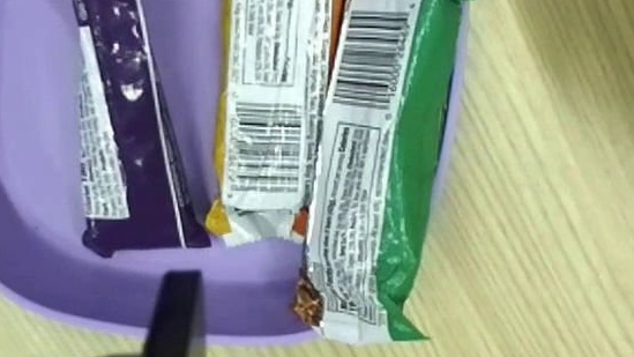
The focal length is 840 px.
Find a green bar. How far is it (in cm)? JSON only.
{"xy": [375, 156], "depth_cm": 27.5}
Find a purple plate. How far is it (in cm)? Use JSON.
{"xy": [10, 88], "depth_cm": 31.8}
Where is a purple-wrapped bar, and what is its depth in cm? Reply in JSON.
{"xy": [120, 64], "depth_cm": 28.1}
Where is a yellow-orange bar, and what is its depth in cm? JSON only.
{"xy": [271, 53], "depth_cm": 28.6}
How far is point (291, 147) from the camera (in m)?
0.294
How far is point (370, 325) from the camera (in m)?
0.293
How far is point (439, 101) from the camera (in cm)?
28.2
